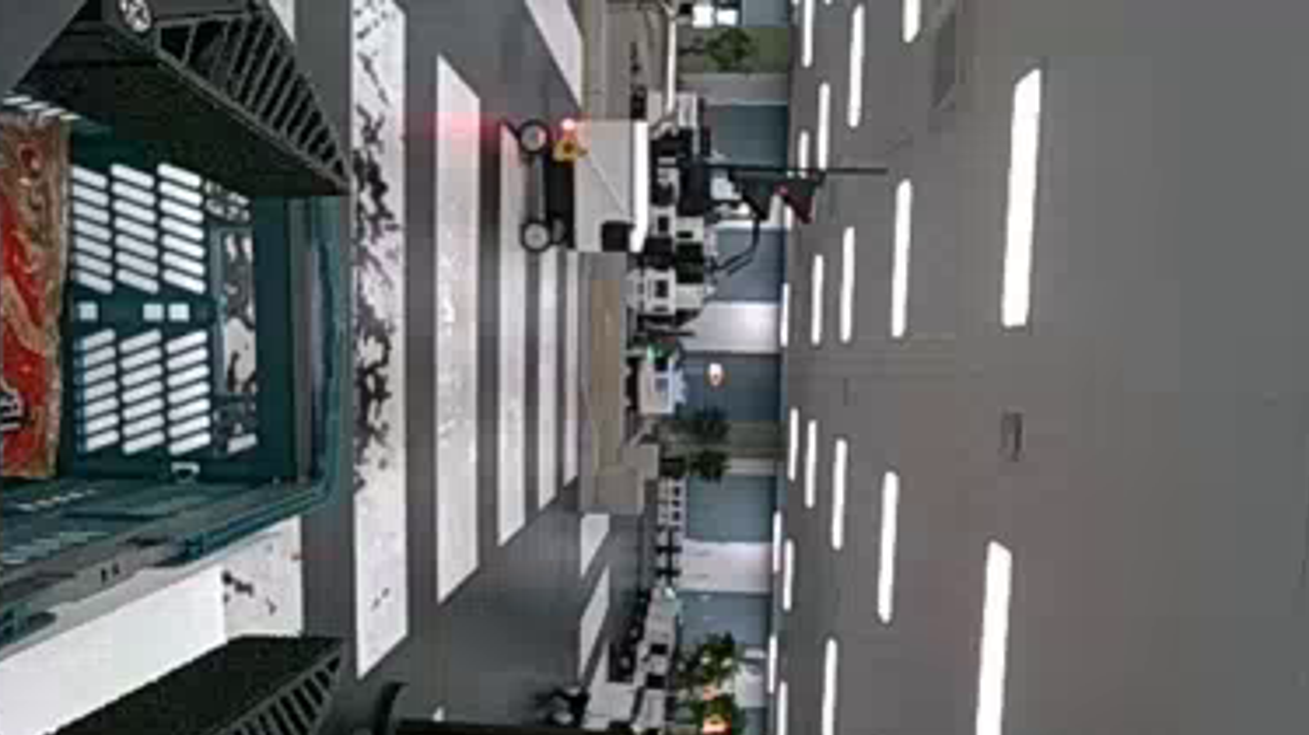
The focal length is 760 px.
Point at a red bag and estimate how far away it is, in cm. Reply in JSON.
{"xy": [33, 299], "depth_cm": 34.0}
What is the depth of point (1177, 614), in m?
2.527
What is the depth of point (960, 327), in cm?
482.9
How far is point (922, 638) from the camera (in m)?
5.380
